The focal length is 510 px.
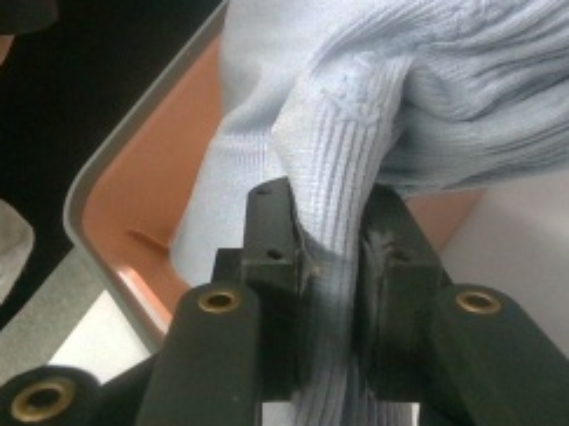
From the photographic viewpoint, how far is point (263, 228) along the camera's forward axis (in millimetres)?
88

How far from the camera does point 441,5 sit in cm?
8.9

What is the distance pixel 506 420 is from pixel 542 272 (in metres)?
0.217

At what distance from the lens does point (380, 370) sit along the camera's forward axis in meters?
0.079

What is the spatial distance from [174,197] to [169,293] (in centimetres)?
8.5

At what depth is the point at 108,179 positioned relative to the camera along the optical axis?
0.328 m

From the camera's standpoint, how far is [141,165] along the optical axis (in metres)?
0.336

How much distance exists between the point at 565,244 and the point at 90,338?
1.050 feet

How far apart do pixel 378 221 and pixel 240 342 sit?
3.7 cm

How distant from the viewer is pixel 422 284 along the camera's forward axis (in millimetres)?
75

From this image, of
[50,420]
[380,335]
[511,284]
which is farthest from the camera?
[511,284]

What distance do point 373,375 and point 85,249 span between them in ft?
0.784

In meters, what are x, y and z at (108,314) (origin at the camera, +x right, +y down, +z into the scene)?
(-0.133, 0.077, 0.382)

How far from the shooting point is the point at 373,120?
9.0 centimetres

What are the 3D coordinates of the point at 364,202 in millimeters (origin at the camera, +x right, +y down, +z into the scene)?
(14, -2, 91)

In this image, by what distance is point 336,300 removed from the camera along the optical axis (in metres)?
0.086

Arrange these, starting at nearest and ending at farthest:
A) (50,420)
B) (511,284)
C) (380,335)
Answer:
(50,420) → (380,335) → (511,284)

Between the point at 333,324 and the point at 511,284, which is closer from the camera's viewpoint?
the point at 333,324

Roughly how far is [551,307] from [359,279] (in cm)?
18.8

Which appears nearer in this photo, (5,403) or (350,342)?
(5,403)

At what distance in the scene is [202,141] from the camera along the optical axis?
13.98 inches

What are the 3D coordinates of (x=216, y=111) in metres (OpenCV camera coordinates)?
(-0.048, -0.071, 0.351)

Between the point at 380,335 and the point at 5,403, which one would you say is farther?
the point at 380,335
